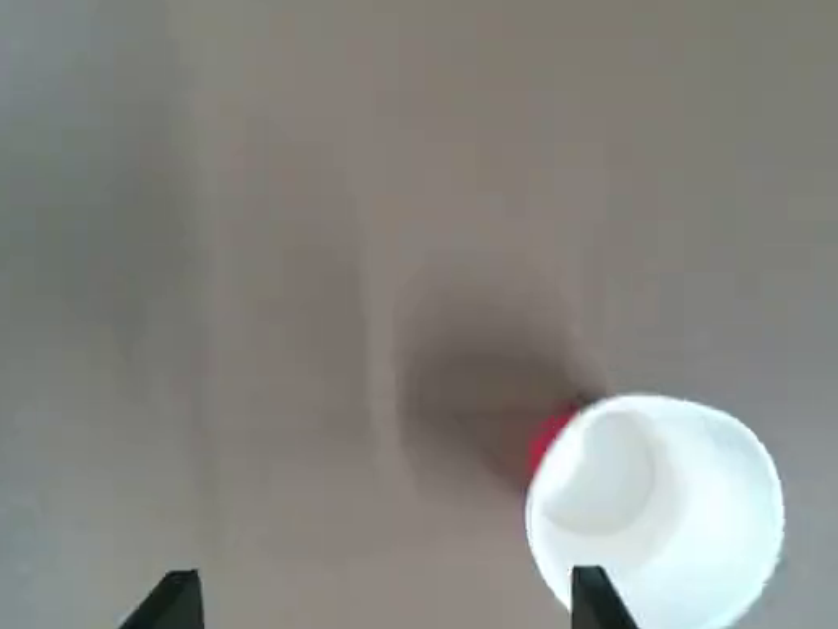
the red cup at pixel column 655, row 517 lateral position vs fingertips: 104mm right.
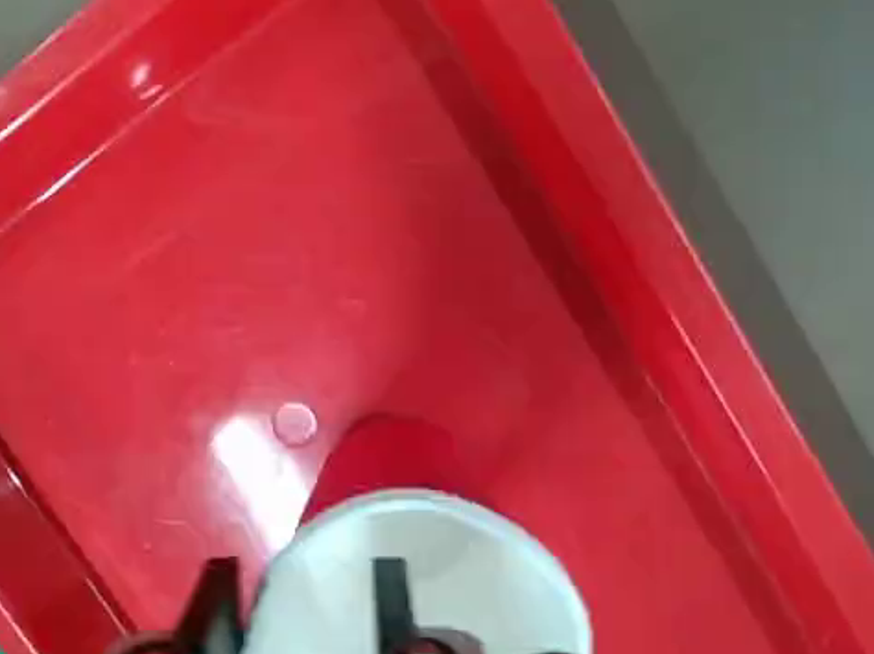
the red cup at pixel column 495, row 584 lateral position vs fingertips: 36mm right.
